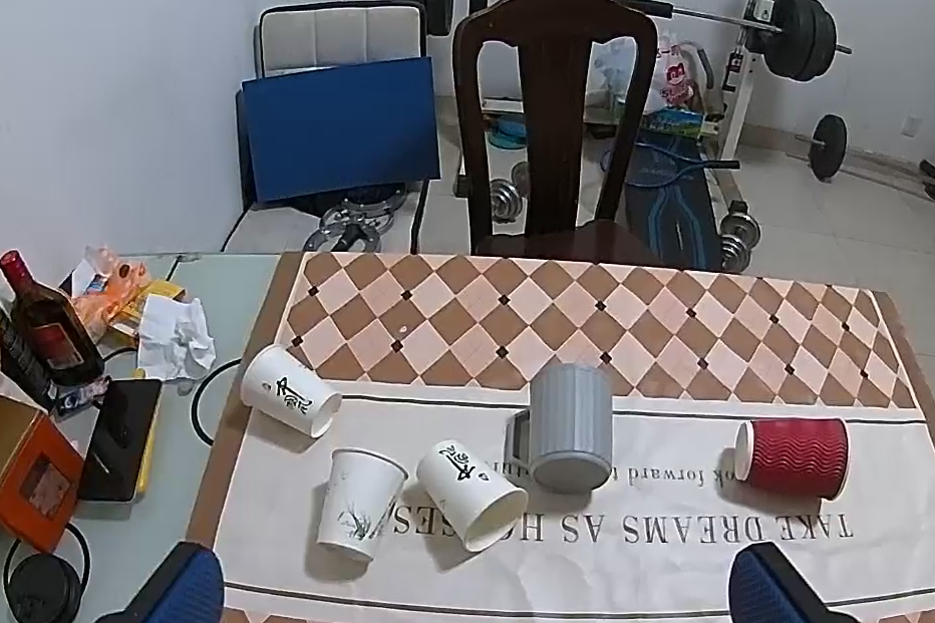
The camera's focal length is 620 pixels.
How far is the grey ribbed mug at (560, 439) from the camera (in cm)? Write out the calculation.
Actual span ≈ 12.7 cm
Edge pixels: (557, 493), (566, 362)
Span in the image = √((566 - 557)² + (493 - 362)²) = 131 px
Distance = focal length · actual span / span in the image = 620 · 12.7 / 131 = 60.1 cm
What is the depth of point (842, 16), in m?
1.908
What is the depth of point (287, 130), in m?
1.275
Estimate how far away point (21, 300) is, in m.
0.555
